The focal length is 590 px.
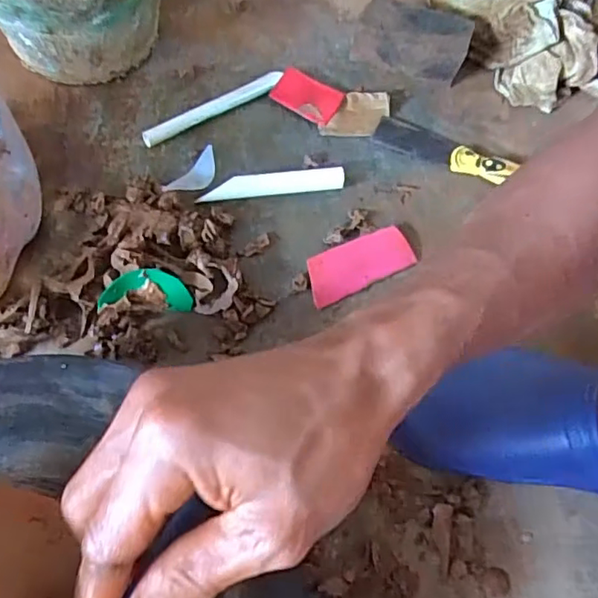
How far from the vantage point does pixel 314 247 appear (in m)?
0.572

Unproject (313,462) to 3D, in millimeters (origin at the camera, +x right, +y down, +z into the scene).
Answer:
(4, 57, 208)

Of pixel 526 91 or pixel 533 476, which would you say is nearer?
pixel 533 476

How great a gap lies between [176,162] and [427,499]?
39.7 cm

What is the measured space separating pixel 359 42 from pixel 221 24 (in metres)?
0.171

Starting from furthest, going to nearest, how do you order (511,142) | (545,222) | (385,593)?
(511,142) → (385,593) → (545,222)

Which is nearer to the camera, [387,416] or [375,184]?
[387,416]

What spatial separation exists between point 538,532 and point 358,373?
348mm

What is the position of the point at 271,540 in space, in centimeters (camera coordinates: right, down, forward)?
(-1.0, 8.1, 20.0)

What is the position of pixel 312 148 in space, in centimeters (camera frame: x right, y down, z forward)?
(1.2, -16.0, 62.0)

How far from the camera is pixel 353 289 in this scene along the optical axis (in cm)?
55.4

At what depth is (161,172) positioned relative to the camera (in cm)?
59.9

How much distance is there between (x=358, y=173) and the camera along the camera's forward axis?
612 mm

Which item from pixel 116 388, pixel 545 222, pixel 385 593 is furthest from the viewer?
pixel 385 593

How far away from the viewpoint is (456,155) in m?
0.616

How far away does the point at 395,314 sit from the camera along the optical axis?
0.249m

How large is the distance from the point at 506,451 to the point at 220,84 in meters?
0.464

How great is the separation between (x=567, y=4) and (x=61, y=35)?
0.537 metres

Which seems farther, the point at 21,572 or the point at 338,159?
the point at 338,159

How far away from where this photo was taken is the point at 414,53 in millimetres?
637

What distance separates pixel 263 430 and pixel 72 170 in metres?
0.471

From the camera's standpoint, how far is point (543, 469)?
1.543 feet

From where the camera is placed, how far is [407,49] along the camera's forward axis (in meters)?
0.635
